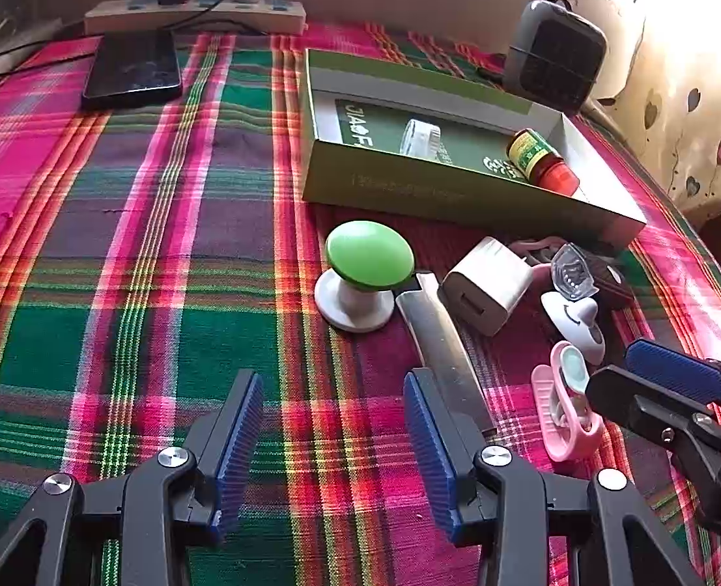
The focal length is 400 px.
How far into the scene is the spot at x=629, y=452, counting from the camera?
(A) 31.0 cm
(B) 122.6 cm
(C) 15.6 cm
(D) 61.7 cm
(C) 15.6 cm
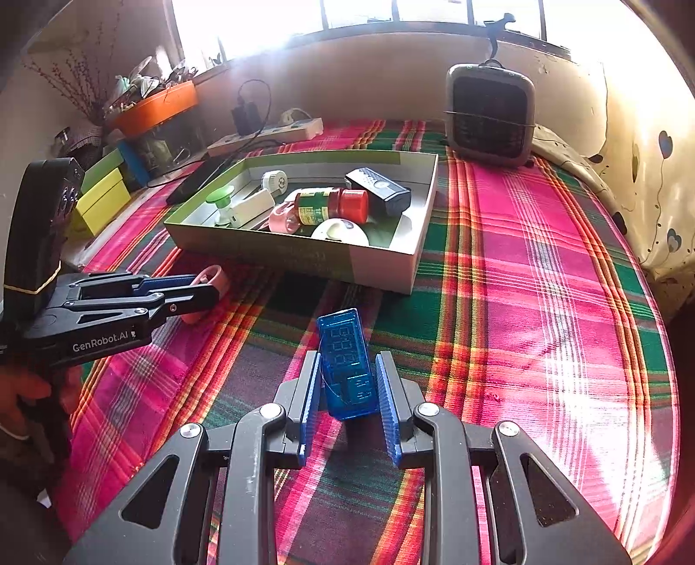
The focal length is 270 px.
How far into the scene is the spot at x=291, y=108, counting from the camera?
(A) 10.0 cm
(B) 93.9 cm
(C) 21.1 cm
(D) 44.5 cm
(D) 44.5 cm
